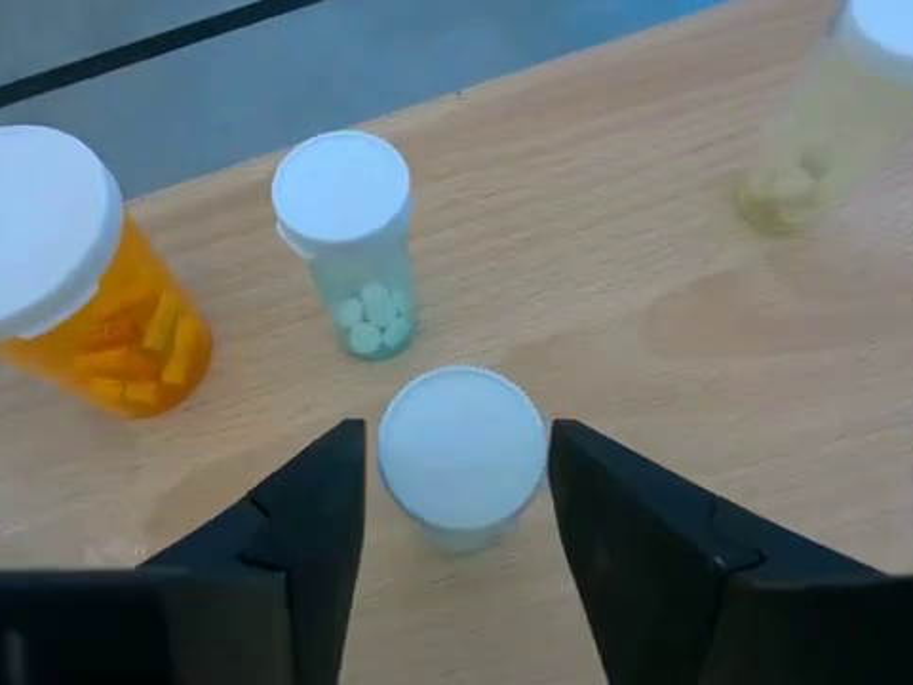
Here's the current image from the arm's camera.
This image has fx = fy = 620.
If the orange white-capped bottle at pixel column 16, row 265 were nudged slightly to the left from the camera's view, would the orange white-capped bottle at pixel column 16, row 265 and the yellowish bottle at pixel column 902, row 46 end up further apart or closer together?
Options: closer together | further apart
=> further apart
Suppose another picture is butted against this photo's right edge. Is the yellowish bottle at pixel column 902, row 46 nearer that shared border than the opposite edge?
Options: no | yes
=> yes
